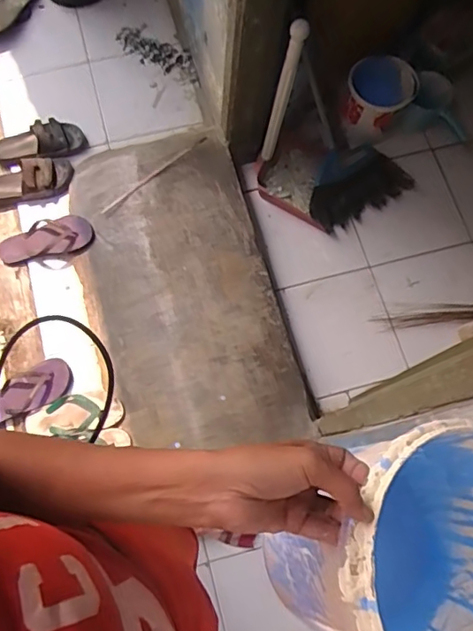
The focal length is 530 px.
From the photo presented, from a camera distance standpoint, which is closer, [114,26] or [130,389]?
[130,389]

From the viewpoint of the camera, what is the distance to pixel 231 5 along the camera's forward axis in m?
1.125

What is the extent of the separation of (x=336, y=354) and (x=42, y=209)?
930 mm

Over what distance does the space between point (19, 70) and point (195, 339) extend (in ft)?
3.454

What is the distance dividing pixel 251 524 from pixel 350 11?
1.534m

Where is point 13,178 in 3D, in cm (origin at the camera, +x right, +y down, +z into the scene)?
(-65.5, -40.3, 151.7)

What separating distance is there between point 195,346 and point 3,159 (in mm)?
825

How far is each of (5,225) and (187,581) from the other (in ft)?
4.251

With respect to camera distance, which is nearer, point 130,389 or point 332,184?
point 130,389

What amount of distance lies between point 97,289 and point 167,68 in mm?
763

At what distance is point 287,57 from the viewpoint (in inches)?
47.97

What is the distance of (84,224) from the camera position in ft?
4.834

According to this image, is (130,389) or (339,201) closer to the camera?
(130,389)

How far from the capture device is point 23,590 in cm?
24.0

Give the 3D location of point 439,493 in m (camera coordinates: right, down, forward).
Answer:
(0.204, 0.179, 0.546)

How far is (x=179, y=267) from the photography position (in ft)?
4.581

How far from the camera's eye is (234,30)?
116.4 centimetres

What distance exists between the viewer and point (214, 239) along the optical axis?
143.8 centimetres

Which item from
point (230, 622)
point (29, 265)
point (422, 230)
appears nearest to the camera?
point (230, 622)

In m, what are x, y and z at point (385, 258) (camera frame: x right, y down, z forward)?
(0.437, -0.167, 1.588)

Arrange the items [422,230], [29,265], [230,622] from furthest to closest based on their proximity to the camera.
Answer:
[422,230] → [29,265] → [230,622]

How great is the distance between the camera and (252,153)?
155.9 cm

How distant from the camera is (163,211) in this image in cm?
144.3
